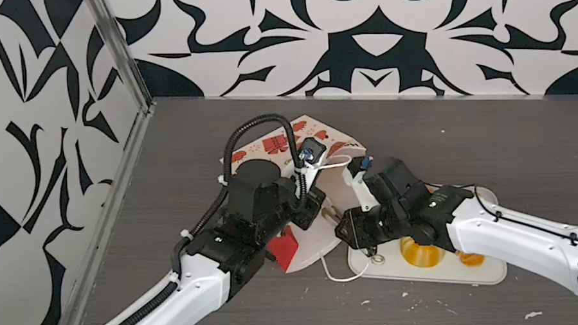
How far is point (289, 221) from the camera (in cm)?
70.9
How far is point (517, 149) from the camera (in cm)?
116.5
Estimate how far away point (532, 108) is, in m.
1.27
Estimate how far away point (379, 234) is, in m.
0.76
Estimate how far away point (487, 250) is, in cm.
60.1
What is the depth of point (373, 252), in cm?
81.5
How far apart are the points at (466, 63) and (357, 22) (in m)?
0.30
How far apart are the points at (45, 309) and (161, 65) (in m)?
0.60
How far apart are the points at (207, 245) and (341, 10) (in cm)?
66.7
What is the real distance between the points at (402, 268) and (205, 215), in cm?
44.7
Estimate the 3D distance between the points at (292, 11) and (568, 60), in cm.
67.9
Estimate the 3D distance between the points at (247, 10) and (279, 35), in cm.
9.1
